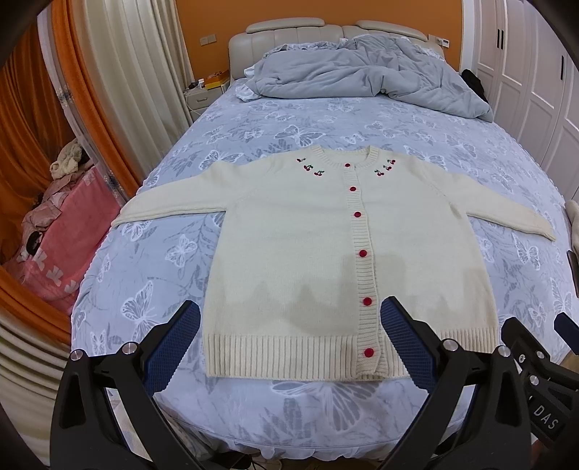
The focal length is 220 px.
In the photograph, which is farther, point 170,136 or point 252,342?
point 170,136

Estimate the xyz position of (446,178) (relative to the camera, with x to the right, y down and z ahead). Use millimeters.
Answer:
(408, -149, 462)

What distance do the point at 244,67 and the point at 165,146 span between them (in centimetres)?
89.5

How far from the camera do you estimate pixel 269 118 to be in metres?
0.77

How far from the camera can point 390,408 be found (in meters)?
0.21

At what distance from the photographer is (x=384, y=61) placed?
104.8cm

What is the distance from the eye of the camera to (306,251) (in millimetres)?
380

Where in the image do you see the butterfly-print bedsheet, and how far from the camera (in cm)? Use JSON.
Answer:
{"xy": [152, 260], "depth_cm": 39.8}

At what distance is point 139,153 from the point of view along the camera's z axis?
1192 mm

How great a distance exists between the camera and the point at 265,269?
0.36 meters

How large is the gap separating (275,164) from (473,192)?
53.7 cm

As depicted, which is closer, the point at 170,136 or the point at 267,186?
the point at 267,186

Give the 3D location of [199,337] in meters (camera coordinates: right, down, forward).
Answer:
(-0.139, 0.158, 0.300)

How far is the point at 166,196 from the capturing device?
523 millimetres

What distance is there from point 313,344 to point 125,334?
34.0 cm

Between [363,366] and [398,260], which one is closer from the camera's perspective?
[363,366]

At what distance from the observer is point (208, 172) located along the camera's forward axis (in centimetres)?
52.9
